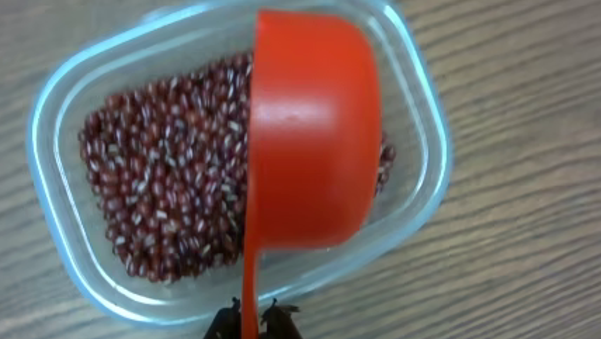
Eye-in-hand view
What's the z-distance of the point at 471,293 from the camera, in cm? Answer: 26.5
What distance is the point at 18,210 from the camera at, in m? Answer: 0.226
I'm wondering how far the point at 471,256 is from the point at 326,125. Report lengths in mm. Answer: 203
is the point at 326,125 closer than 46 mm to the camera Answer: Nope
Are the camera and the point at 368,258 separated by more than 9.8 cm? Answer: Yep
